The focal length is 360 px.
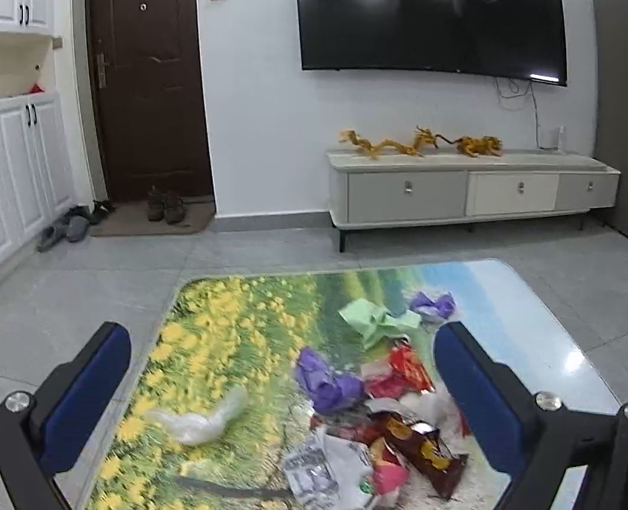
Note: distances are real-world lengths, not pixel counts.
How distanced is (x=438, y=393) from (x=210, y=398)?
0.245 meters

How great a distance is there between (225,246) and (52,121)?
1.467 meters

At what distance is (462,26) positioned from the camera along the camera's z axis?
4.653 feet

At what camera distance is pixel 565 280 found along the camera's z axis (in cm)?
134.2

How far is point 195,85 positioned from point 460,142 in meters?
1.649

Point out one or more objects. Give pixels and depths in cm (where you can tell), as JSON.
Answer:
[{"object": "clear plastic scrap", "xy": [200, 420]}, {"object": "table", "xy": [230, 311], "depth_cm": 52.5}]

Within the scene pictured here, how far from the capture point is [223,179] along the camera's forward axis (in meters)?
1.799

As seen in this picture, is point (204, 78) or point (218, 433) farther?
point (204, 78)

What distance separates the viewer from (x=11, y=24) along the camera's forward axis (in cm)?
115.3

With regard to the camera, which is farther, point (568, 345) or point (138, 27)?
point (138, 27)

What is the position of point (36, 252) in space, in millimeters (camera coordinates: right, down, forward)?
(-1636, 31, 1695)

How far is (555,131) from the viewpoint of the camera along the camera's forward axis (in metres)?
1.755

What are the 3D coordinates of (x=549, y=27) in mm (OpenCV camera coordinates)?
(1366, -1202, 1402)

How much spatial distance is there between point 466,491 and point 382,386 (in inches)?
5.92

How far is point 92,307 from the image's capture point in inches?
49.98

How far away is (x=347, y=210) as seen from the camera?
158.0 cm

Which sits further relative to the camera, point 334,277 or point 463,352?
point 334,277

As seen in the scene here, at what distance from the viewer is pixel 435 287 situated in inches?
21.96
